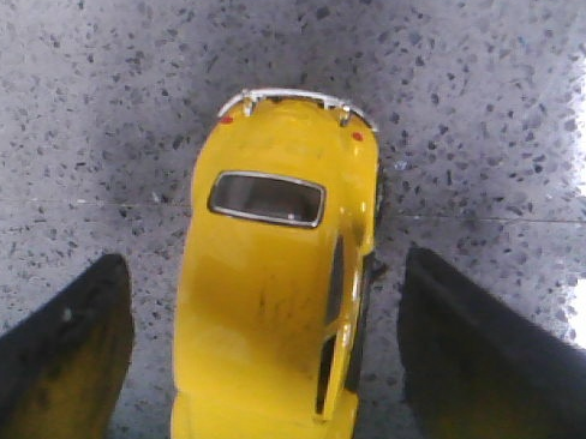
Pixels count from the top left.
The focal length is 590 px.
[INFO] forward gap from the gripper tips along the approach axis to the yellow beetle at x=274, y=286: 0.9 centimetres.
